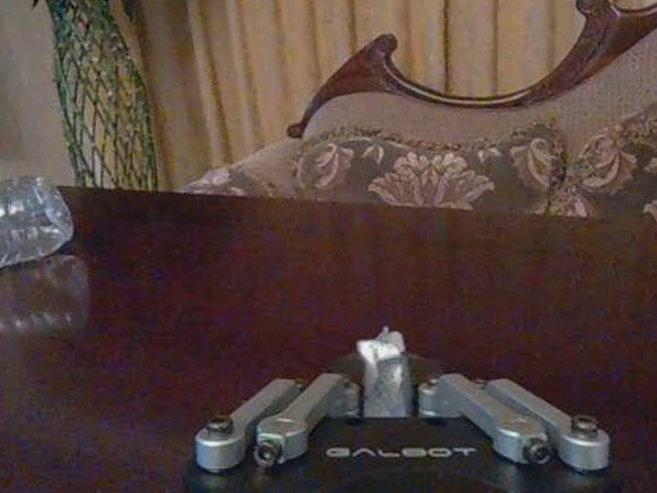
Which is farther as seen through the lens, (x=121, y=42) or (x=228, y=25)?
(x=228, y=25)

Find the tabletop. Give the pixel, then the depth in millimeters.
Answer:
(195, 323), 327 millimeters

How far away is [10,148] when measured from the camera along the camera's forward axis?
251.1 cm

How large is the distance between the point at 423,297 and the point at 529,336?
0.070m

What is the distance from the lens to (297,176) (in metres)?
1.529

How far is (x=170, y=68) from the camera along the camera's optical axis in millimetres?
2526

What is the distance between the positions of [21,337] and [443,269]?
0.264 metres

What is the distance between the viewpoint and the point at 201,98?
2.502 m

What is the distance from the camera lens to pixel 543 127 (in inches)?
52.06

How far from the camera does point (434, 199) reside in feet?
4.493

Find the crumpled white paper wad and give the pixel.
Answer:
(383, 354)

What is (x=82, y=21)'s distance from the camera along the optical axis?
71.50 inches

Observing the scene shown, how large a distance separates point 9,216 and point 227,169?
3.486ft

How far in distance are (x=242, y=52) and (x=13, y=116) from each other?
3.581 feet

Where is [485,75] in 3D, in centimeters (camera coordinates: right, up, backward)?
(58.5, 63.7, -199.6)

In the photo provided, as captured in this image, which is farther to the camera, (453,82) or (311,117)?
(453,82)

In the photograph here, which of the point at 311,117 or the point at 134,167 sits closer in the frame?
the point at 311,117

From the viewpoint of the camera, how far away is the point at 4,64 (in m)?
2.450

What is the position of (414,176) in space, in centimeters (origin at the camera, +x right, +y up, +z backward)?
(22.3, 18.2, -140.0)
